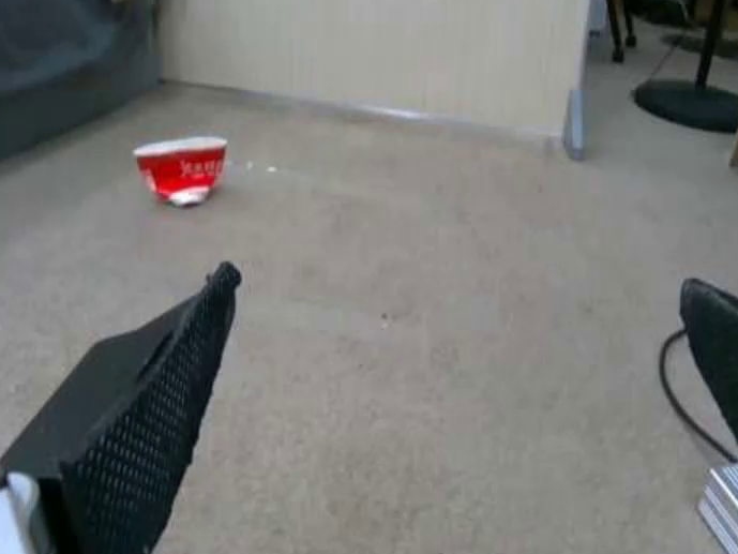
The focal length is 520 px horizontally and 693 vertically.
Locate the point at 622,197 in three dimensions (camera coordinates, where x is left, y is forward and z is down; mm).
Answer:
(-560, 1104, -130)

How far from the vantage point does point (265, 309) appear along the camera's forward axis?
29.82 inches

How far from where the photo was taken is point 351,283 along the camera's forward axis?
81.2 centimetres

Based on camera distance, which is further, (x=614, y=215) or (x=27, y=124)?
(x=27, y=124)

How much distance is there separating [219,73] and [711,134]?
1457mm

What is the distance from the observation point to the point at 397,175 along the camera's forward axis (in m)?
1.136

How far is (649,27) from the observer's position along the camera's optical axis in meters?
2.935

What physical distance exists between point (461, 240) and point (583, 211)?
0.302 m

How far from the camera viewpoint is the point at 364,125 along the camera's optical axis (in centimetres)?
137.9

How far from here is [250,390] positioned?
24.64 inches

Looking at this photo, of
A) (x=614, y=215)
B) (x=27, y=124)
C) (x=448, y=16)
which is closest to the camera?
(x=614, y=215)

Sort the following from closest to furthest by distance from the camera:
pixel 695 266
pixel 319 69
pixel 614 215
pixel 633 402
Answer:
1. pixel 633 402
2. pixel 695 266
3. pixel 614 215
4. pixel 319 69

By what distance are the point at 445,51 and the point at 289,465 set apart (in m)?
1.052

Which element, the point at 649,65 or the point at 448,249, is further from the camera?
the point at 649,65

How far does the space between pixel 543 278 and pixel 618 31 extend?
5.839 ft

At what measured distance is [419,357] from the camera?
0.675m

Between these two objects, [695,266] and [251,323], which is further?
[695,266]

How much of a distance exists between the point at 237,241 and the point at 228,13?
2.546 feet

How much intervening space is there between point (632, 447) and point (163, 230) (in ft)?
2.530

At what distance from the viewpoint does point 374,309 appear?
757mm

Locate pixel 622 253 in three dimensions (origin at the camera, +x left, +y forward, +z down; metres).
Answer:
(-0.463, 0.910, -0.031)

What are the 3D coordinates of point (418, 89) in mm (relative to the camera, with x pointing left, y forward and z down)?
(-135, 1419, -376)

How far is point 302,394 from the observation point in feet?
2.034
